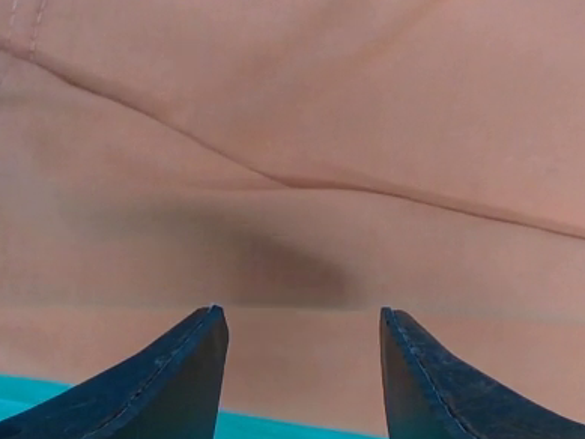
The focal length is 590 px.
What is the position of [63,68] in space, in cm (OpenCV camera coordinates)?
(-6.1, -4.0, 16.3)

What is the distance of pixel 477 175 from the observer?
176 millimetres

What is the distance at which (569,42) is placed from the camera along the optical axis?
16.7 centimetres

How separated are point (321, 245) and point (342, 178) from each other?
21 millimetres

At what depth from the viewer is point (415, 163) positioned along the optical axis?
6.86 inches

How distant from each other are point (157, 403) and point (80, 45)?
0.358 feet

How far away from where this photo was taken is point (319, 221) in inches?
6.94

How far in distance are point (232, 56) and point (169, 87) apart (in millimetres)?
19

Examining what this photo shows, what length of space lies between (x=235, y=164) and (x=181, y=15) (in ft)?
0.14

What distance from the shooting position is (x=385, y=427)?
0.20m

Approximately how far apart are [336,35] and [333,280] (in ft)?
0.23

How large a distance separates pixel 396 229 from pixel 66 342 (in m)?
0.11

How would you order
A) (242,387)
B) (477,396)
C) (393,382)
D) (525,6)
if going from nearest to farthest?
(477,396) < (393,382) < (525,6) < (242,387)

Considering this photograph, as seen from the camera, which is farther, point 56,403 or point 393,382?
point 393,382

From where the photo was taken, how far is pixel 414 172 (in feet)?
0.57

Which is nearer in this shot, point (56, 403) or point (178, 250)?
point (56, 403)

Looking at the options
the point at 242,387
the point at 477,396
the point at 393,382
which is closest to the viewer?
the point at 477,396

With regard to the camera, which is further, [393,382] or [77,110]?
[77,110]

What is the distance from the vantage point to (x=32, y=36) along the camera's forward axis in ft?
0.53

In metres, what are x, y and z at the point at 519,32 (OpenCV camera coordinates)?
(0.064, -0.053, 0.166)

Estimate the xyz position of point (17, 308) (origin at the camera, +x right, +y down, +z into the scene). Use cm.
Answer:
(-8.1, 2.7, 17.6)

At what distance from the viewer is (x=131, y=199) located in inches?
6.76

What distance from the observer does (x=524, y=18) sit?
165 mm
